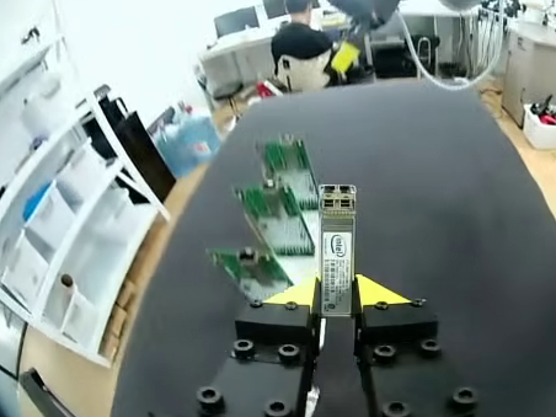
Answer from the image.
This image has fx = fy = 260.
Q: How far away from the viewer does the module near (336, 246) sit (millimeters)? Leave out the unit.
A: 123
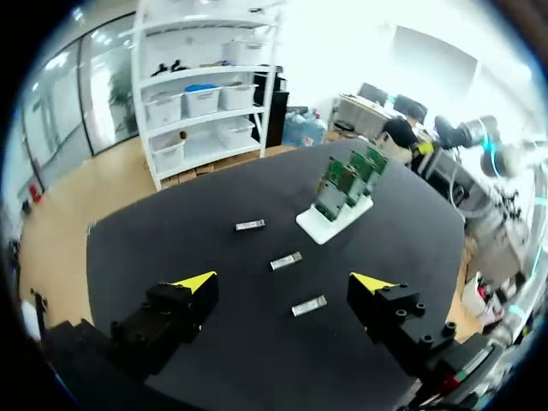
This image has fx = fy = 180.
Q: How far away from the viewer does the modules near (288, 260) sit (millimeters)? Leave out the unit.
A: 304
